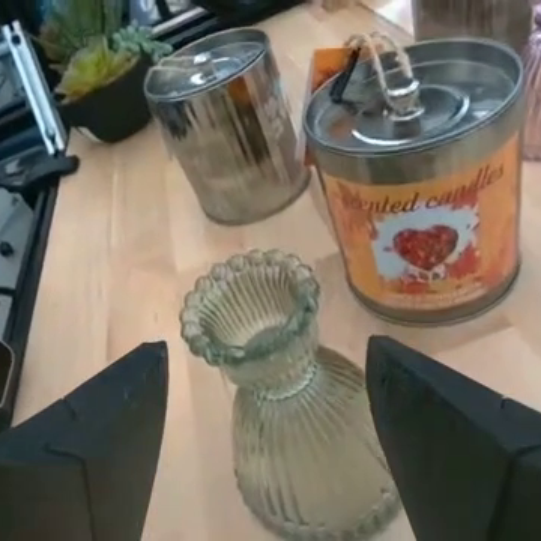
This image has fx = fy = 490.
Determine the left-right offset of the spiky green potted plant @ (101, 81) from the fingertips. In mm, please. Return JSON. Positive means right.
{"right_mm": -118}
The spiky green potted plant @ (101, 81) is how far from the camera (mm)? Return JSON.
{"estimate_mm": 418}
Tell me whether the spiky green potted plant @ (101, 81) is above or below the gripper axis in the wrist view, and how far. In mm, please. Return JSON. Positive means down.
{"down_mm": -63}
